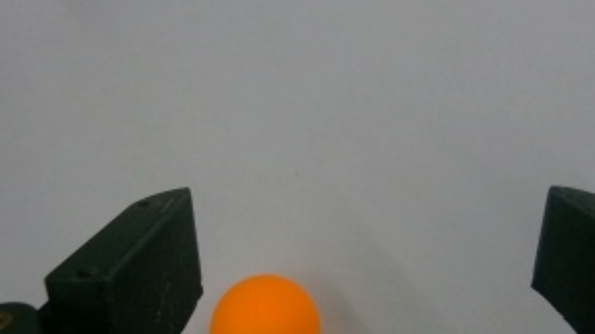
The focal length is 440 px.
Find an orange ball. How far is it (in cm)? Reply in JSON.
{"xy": [266, 330], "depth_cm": 15.0}
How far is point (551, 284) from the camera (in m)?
0.099
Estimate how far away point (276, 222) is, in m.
0.208
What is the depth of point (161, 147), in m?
0.230
